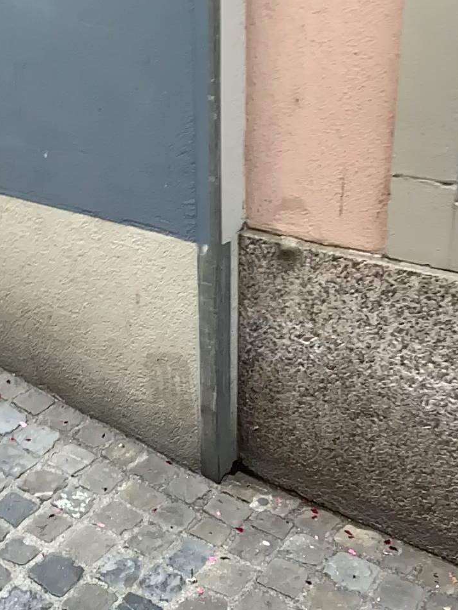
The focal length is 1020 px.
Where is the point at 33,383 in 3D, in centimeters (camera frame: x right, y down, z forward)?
(-51, 21, 264)

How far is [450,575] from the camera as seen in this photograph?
219 cm

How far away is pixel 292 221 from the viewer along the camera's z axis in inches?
85.1

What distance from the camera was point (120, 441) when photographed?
2.49m

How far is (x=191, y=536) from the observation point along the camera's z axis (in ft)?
7.34

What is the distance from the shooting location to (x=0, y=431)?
2471 mm

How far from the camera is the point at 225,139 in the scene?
211 centimetres

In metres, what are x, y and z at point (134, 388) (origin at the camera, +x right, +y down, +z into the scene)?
(-0.23, 0.20, 2.45)

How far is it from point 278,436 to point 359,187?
2.09 ft

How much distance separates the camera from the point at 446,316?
203cm

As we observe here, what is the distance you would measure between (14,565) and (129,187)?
845mm

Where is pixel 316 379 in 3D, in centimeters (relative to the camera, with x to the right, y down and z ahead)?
(19, 16, 224)

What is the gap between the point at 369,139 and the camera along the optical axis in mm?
2006

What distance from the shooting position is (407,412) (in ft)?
7.05
